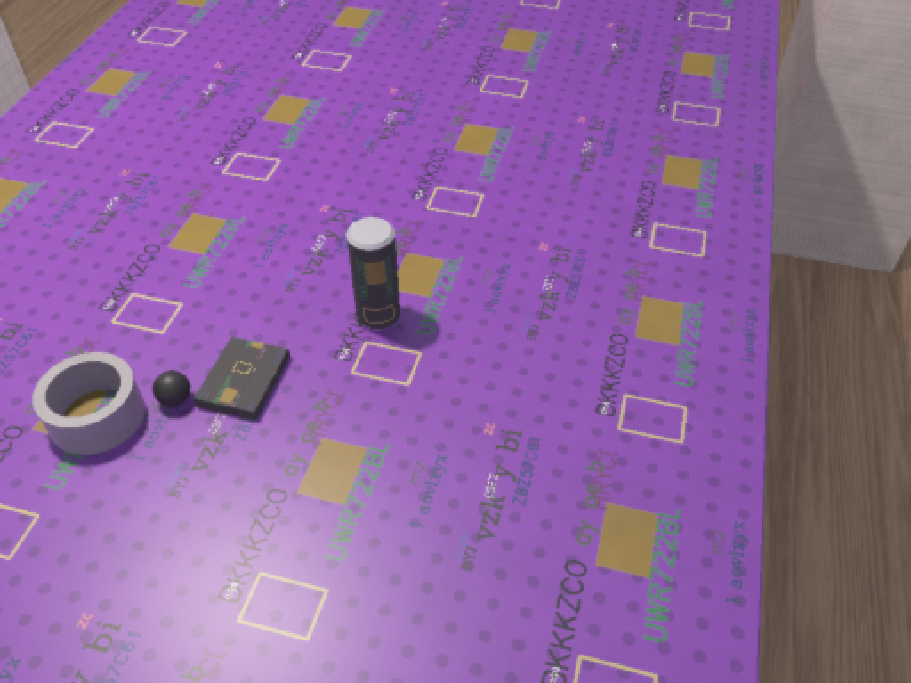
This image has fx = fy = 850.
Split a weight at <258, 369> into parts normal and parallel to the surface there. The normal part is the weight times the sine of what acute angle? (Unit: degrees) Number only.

90

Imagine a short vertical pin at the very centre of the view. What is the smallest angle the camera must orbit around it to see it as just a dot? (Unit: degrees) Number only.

42

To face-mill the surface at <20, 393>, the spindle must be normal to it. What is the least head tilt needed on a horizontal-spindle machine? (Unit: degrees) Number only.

90

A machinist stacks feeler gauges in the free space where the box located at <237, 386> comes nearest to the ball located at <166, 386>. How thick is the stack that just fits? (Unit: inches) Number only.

0.3

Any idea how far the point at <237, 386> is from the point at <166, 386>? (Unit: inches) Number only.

2.9

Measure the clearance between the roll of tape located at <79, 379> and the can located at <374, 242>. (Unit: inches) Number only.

10.0

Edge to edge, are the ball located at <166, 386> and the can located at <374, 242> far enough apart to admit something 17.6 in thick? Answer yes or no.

no

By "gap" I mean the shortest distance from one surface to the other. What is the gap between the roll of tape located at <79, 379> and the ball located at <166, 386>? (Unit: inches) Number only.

0.5

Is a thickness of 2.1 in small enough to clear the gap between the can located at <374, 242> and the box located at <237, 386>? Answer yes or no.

yes

